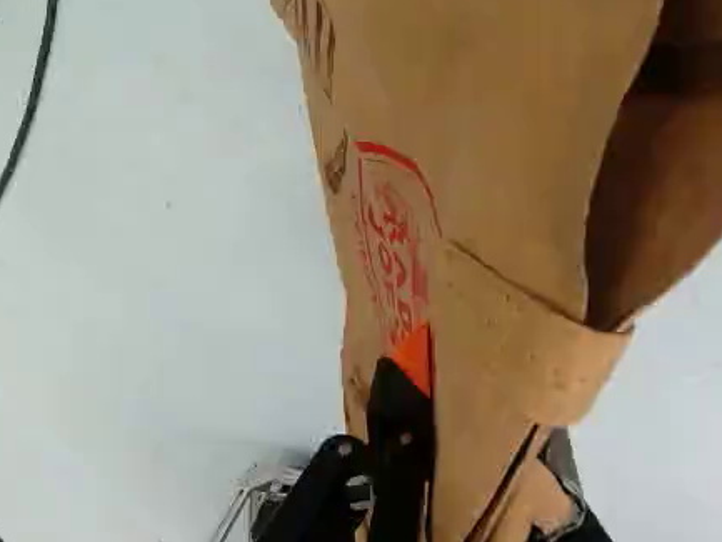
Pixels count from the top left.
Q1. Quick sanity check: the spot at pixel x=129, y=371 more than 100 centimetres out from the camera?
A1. No.

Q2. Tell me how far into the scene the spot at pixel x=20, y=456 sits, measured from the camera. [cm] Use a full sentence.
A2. From the look of it, the spot at pixel x=20, y=456 is 92.8 centimetres from the camera.

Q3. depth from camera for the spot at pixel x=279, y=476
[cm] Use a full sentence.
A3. The spot at pixel x=279, y=476 lies at roughly 74.2 centimetres from the camera.

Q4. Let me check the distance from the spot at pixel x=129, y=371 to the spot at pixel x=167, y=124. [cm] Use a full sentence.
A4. The distance separating the spot at pixel x=129, y=371 and the spot at pixel x=167, y=124 is roughly 45.0 centimetres.

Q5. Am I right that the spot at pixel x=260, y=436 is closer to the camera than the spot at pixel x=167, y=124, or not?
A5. No.

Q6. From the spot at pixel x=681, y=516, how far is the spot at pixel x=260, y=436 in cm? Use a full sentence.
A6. Measured point to point, the spot at pixel x=681, y=516 and the spot at pixel x=260, y=436 are 83.9 centimetres apart.

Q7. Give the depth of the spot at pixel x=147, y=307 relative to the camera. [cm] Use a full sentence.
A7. The depth of the spot at pixel x=147, y=307 is 74.9 centimetres.

